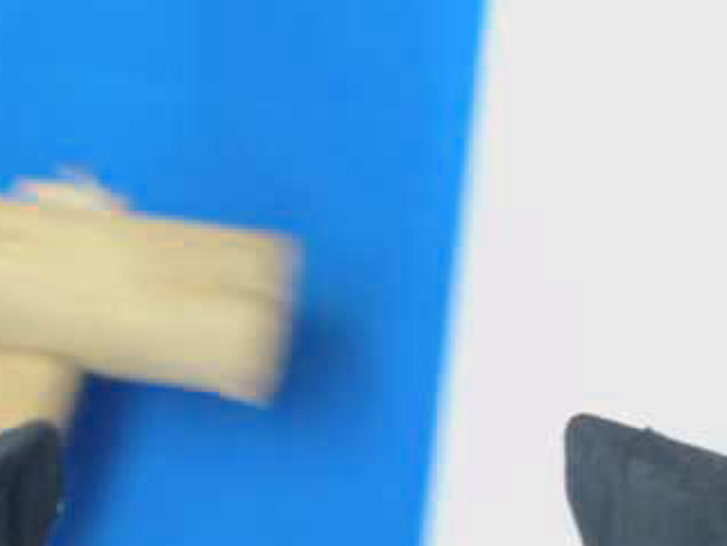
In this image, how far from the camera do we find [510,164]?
1.404 feet

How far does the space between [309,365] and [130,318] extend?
6.1cm

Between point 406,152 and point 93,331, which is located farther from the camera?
point 406,152

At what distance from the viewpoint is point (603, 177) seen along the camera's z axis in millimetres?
426

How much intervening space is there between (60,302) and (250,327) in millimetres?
45

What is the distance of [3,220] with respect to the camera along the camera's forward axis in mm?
351

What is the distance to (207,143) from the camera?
0.428 meters

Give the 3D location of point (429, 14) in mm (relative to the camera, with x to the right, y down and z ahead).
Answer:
(20, -79, 457)

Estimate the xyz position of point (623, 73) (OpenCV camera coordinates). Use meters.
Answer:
(0.078, -0.059, 0.448)

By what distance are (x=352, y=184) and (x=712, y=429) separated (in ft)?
0.395

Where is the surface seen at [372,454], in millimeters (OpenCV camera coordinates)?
(2, 46, 375)

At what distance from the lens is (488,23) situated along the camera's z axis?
457 mm

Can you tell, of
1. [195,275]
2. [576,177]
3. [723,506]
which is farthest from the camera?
[576,177]

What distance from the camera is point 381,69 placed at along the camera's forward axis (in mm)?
444

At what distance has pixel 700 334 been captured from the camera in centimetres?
39.6

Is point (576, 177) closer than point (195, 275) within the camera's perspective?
No

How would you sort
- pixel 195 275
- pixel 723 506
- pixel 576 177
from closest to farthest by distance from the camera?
pixel 723 506 → pixel 195 275 → pixel 576 177

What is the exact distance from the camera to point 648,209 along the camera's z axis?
419 mm

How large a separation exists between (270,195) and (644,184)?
106 millimetres

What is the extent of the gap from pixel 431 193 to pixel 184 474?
0.109m

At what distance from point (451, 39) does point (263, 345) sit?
0.146m

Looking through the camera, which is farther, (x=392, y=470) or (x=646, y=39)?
(x=646, y=39)

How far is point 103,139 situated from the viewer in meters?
0.428
